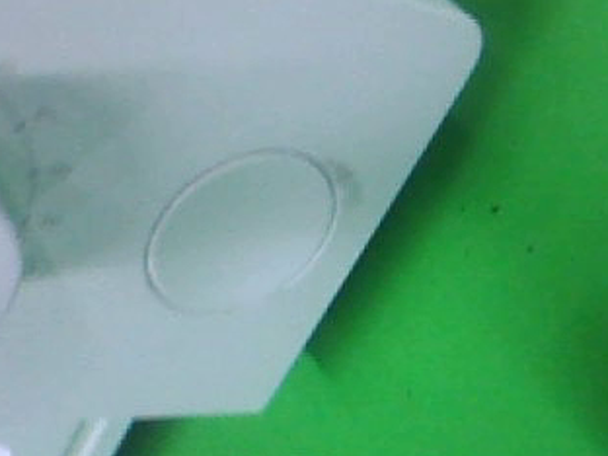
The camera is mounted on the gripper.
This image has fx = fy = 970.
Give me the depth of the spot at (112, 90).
Maybe 0.127 m.
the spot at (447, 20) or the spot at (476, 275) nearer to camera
The spot at (447, 20).
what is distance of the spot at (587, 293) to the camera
The camera is 0.161 m from the spot at (587, 293).
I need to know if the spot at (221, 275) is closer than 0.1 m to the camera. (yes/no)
No.
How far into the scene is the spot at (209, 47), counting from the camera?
Looks like 0.129 m.
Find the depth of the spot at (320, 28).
It's roughly 0.137 m from the lens.
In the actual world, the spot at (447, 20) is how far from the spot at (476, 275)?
Estimated: 0.050 m.
